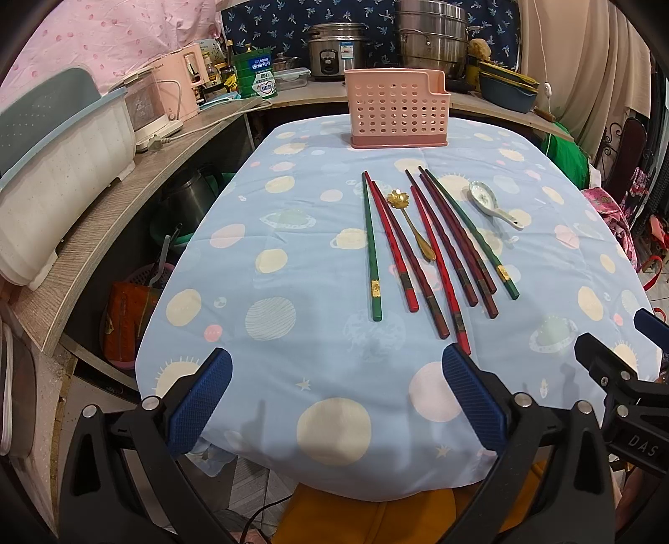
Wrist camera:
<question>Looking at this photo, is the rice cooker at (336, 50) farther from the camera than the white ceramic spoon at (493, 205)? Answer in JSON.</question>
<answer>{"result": true}</answer>
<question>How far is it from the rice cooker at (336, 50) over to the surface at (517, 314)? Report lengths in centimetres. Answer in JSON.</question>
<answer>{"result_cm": 99.6}</answer>
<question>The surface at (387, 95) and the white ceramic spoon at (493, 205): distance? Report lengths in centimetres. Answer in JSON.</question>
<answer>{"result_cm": 24.5}</answer>
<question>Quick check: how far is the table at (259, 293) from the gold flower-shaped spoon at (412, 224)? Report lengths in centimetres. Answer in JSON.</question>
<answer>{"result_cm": 18.3}</answer>
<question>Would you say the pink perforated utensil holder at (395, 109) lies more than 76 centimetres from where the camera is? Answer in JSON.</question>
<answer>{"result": false}</answer>
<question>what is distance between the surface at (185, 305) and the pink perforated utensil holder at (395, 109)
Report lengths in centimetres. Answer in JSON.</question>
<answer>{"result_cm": 43.1}</answer>
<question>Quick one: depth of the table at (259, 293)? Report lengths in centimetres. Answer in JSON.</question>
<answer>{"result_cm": 24.1}</answer>
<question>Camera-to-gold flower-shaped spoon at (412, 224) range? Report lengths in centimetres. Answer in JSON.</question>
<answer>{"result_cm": 28.4}</answer>
